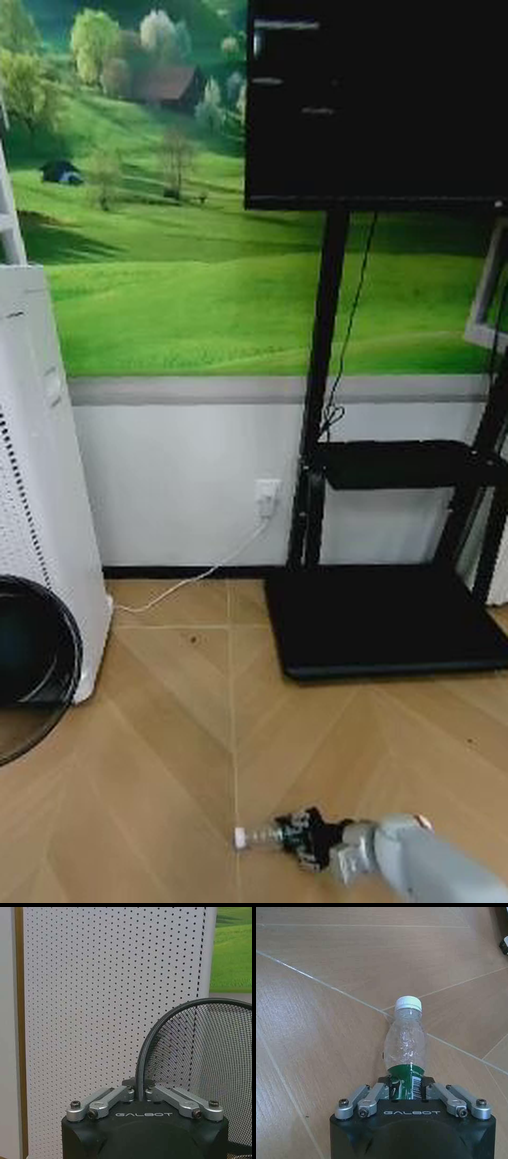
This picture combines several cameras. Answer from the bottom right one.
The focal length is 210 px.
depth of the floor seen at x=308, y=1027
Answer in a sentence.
It's 219 millimeters away.
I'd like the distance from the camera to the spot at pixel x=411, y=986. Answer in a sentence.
Its depth is about 328 millimeters.
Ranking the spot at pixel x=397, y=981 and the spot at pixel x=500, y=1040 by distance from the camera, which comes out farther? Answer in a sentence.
The spot at pixel x=500, y=1040 is more distant.
